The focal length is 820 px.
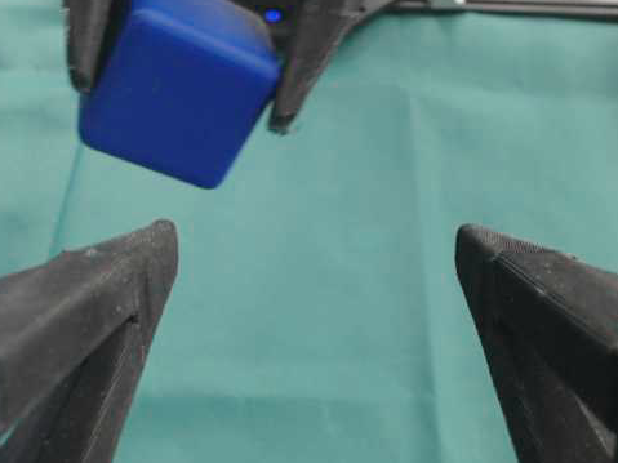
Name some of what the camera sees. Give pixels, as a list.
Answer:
- blue block (178, 76)

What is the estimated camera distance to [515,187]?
0.58 meters

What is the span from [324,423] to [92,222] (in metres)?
0.20

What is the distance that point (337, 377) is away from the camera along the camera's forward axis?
482 mm

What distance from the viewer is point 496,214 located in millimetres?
562

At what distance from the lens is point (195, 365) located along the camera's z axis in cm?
48.2

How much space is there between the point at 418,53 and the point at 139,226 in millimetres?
269

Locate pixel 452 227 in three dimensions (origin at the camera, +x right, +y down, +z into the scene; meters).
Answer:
(0.096, -0.003, 0.554)

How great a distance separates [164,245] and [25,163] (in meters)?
0.45

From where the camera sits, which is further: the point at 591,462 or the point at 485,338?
the point at 485,338

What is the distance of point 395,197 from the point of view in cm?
56.6

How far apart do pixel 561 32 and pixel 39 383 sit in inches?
25.62

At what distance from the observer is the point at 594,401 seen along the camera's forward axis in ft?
0.35

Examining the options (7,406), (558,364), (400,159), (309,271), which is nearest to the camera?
(7,406)

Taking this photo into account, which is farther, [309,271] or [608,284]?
[309,271]

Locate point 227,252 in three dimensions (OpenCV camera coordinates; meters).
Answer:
(-0.053, 0.013, 0.533)

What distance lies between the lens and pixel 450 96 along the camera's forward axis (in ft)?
2.07

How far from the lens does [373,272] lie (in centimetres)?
52.8
